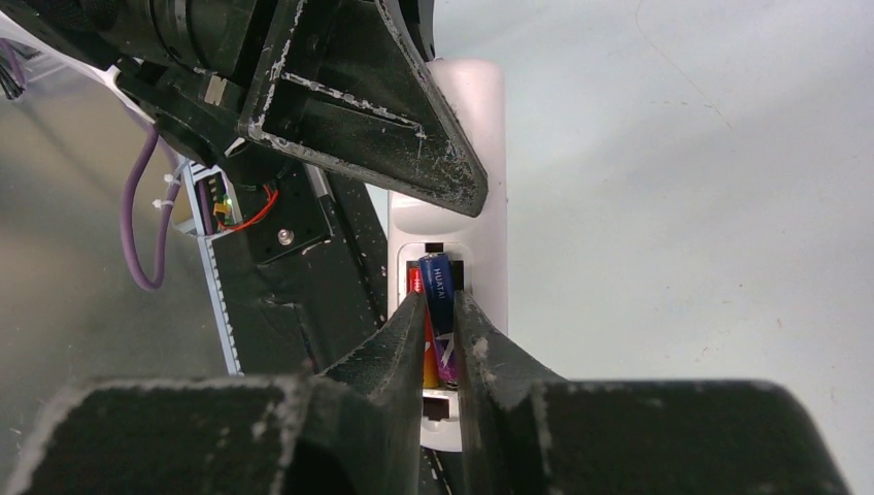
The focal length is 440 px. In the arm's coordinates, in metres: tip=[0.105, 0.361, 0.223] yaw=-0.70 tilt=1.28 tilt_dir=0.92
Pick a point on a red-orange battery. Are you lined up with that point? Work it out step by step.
Red-orange battery: at (413, 275)
Where the gripper would land, going straight down: (483, 374)
Gap right in the picture ≈ -0.009 m
Gap up in the picture ≈ 0.009 m
Picture right, in the arm's axes = (cos(yaw), sin(yaw)) = (cos(-0.70), sin(-0.70)) = (0.765, -0.644)
Picture up, in the arm's axes = (-sin(yaw), cos(yaw)) = (0.644, 0.765)
Move = gap right * picture right + gap up * picture up = -0.009 * (0.765, -0.644) + 0.009 * (0.644, 0.765) = (-0.001, 0.013) m
Goal = tip + move = (0.105, 0.361) + (-0.001, 0.013) = (0.104, 0.374) m
Length of the move = sqrt((-0.001)^2 + 0.013^2) = 0.013 m
Lined up (within 0.02 m)? 0.013 < 0.02, so yes
